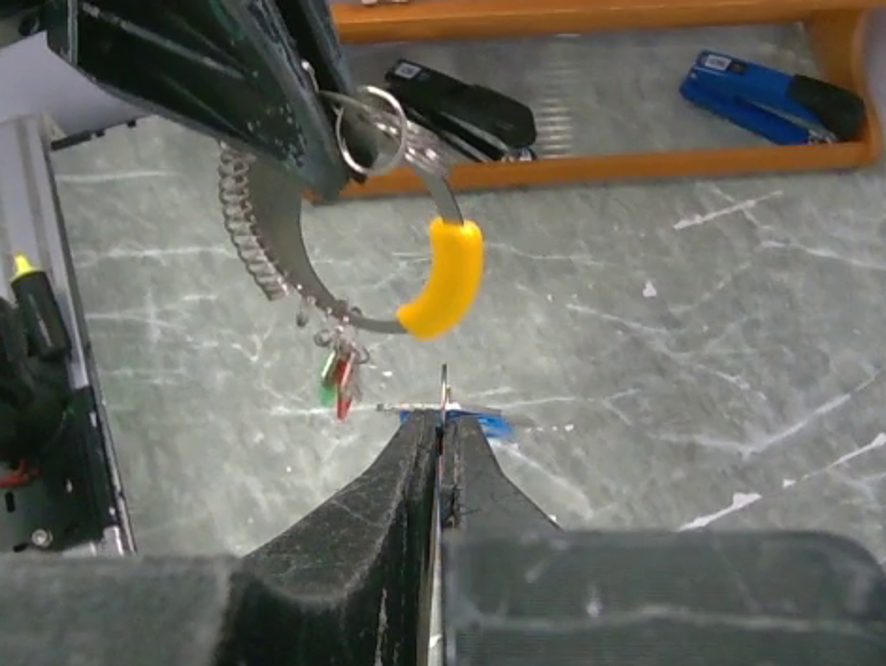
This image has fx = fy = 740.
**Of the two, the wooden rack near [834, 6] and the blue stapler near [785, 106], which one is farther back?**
blue stapler

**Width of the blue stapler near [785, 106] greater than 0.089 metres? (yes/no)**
No.

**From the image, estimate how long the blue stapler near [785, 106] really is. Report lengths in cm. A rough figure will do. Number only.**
16

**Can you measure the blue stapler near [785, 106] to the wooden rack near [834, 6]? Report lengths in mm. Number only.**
114

